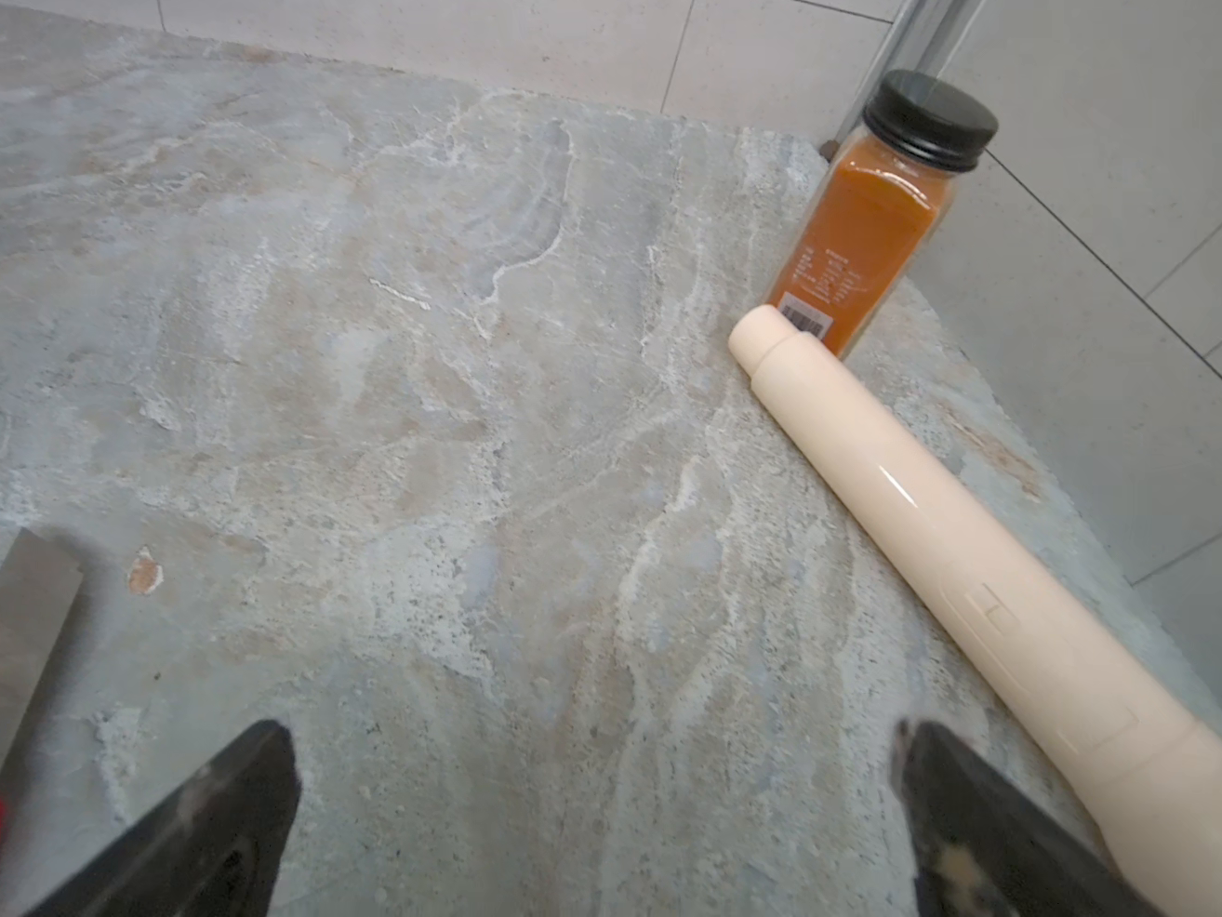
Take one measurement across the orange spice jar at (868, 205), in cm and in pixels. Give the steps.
True size ≈ 4.1 cm
Edge pixels: (825, 180), (926, 239)
Size in pixels = √((926 - 825)² + (239 - 180)²) = 117 px
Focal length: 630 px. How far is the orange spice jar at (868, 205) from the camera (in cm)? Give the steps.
Distance = focal length · true size / size in pixels = 630 · 4.1 / 117 = 22.1 cm
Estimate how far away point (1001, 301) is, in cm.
37.5
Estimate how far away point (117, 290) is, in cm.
22.4
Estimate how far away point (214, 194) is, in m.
0.268
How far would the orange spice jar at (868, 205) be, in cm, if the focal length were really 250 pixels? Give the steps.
Distance = focal length · true size / size in pixels = 250 · 4.1 / 117 = 8.8 cm
